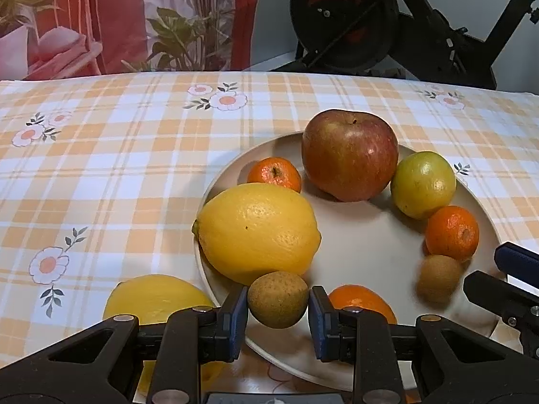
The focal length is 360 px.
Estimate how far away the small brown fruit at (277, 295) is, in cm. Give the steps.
True size ~ 2.4 cm
Opposite edges: (277, 271), (277, 328)
Size in pixels = 328 - 271 = 57 px
Depth = focal length * true size / size in pixels = 360 * 2.4 / 57 = 15.2 cm
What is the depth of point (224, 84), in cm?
37.6
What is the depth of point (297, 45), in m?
1.50
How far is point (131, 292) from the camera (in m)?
0.14
